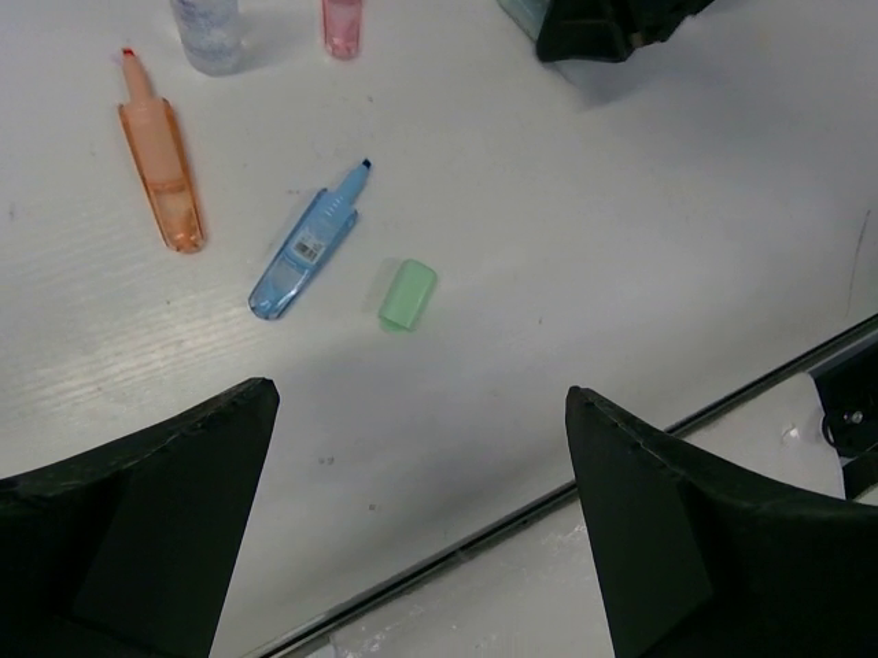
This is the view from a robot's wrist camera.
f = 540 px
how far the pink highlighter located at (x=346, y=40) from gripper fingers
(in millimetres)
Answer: 262
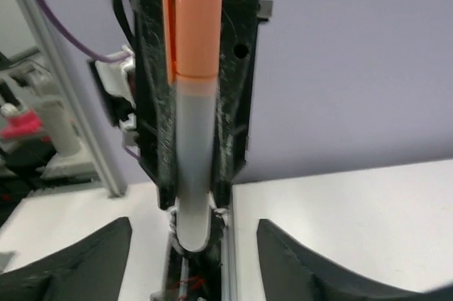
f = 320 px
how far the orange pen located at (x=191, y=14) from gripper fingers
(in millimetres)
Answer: 89
